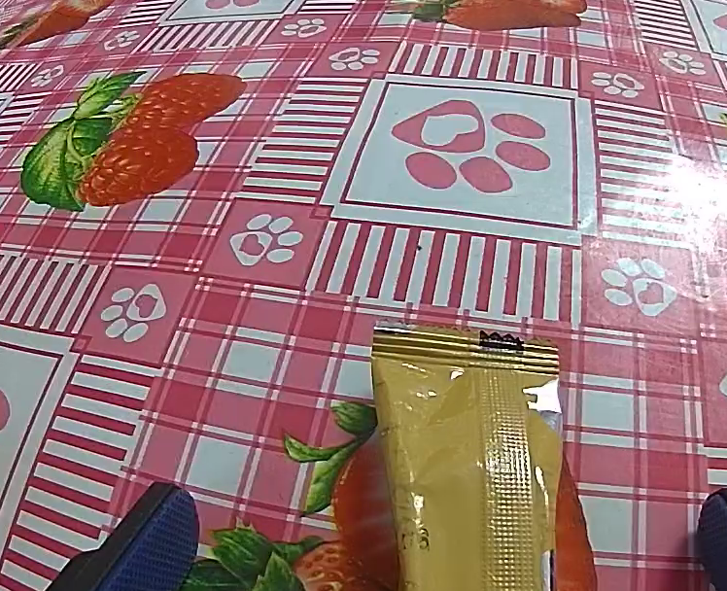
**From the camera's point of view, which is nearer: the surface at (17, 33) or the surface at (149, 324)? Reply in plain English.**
Pretty sure it's the surface at (149, 324).

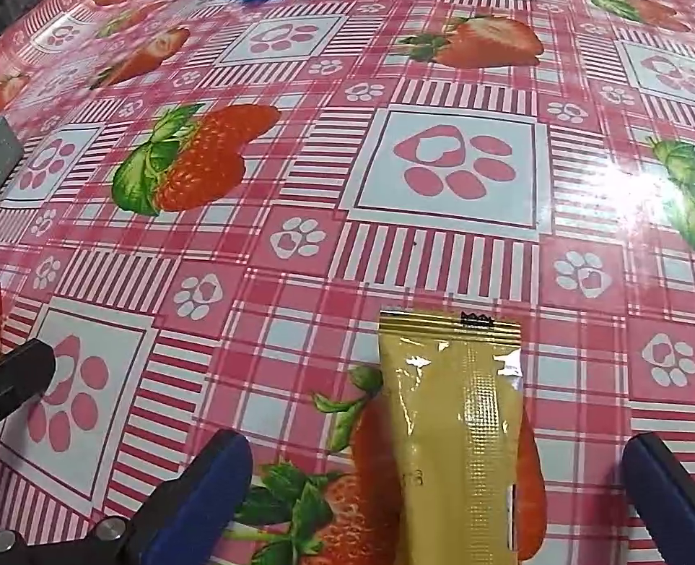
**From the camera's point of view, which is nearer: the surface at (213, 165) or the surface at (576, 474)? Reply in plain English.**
Pretty sure it's the surface at (576, 474).

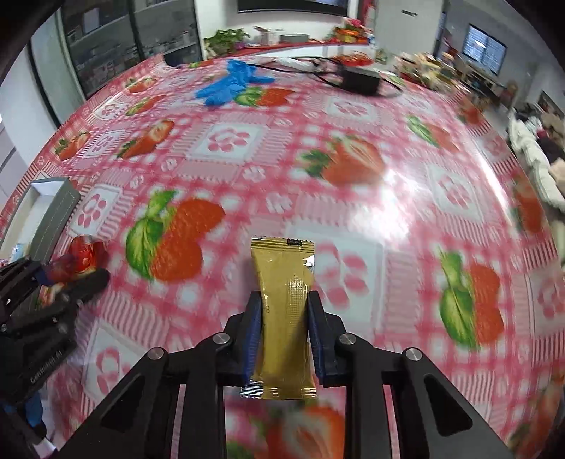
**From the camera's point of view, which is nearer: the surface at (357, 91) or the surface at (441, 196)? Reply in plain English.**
Pretty sure it's the surface at (441, 196).

